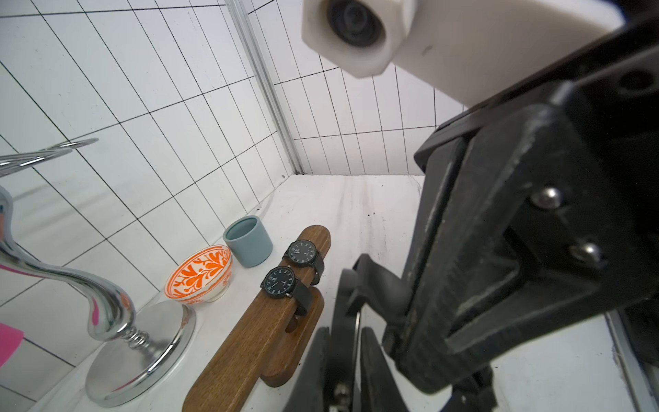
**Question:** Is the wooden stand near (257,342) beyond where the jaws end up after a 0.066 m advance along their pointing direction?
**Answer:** yes

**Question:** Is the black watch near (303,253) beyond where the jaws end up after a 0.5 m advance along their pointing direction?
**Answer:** no

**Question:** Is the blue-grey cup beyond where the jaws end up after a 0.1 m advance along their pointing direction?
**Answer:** yes

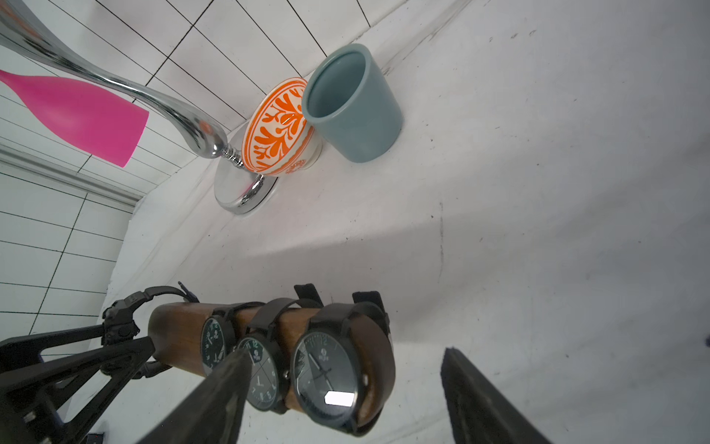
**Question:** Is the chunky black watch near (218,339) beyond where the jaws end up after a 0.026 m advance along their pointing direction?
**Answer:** yes

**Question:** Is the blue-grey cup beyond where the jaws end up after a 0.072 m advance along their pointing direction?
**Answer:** yes

